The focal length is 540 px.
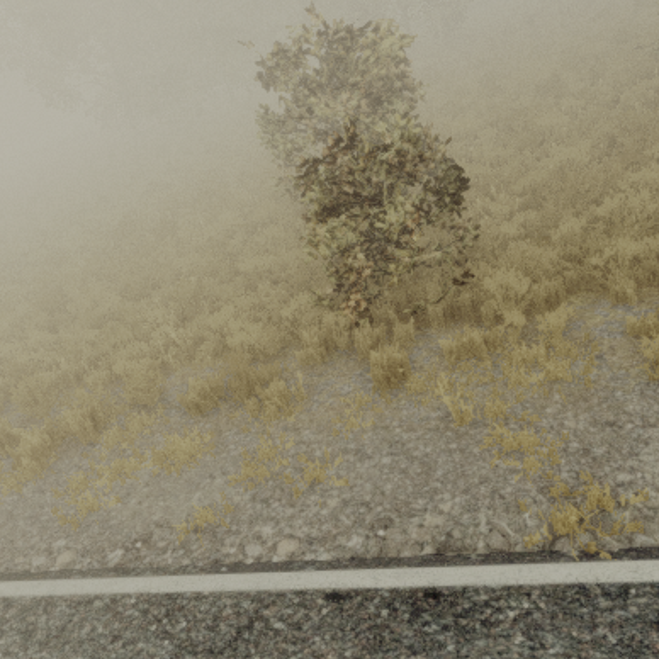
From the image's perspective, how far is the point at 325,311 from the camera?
23.3 ft

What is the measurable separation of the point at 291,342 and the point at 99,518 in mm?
3573

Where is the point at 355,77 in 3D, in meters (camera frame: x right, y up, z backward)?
(0.41, 4.26, -9.54)

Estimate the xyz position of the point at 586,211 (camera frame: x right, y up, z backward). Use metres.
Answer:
(3.68, 1.67, -8.23)

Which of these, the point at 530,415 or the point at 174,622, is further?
the point at 530,415

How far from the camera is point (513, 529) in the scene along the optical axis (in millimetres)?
4169

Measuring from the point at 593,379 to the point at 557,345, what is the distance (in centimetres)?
64

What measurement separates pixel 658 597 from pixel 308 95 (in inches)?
405

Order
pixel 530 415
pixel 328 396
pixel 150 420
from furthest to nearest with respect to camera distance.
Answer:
1. pixel 150 420
2. pixel 328 396
3. pixel 530 415

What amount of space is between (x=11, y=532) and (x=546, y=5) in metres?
32.1

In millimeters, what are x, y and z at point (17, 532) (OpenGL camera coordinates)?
(-3430, -2235, -5628)

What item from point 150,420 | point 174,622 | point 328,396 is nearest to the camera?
point 174,622

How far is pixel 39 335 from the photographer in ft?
32.1

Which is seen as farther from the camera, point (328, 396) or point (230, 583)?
point (328, 396)

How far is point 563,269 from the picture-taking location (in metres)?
7.51

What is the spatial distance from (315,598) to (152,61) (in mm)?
34571

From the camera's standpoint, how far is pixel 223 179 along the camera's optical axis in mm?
18262

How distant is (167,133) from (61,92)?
623cm

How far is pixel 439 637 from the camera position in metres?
3.42

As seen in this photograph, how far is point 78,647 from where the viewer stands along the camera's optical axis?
3968 millimetres

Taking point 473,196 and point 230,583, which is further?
point 473,196

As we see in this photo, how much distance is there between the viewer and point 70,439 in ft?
22.9
